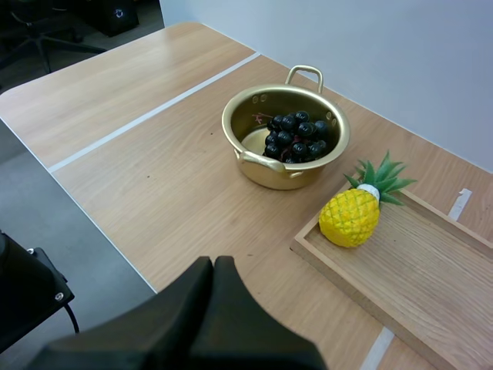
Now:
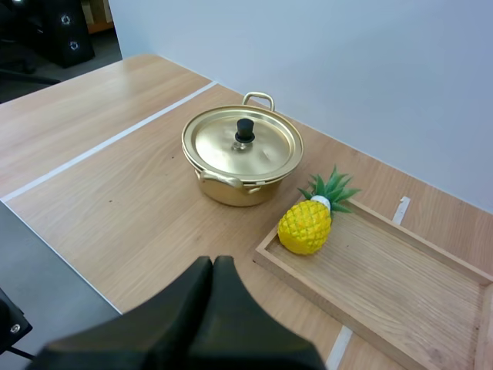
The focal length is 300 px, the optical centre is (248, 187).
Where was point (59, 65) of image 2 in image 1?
[105, 33]
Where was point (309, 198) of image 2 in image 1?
[355, 186]
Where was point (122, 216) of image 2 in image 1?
[160, 193]
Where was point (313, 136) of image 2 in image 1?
[363, 115]
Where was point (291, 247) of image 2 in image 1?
[332, 238]
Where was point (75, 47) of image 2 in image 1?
[120, 15]
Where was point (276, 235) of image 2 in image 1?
[317, 224]
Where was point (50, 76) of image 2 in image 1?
[96, 45]
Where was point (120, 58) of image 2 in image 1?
[163, 26]
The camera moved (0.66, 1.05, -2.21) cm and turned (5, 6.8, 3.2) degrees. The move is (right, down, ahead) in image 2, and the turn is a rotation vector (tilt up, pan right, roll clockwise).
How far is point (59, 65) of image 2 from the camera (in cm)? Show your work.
Match in image 1: (105, 33)
Lens distortion: small
Corrected for the turn = (105, 33) rotated by (-5, -6.8, -3.2) degrees = (57, 65)
Disparity in x = 57 - 59 = -2 px, too small to triangulate
Depth ≈ 193.7 cm
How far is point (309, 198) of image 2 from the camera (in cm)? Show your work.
Match in image 1: (355, 186)
Lens distortion: small
Corrected for the turn = (355, 186) rotated by (-5, -6.8, -3.2) degrees = (317, 207)
Disparity in y = 207 - 198 = 9 px, too small to triangulate
Depth ≈ 39.4 cm
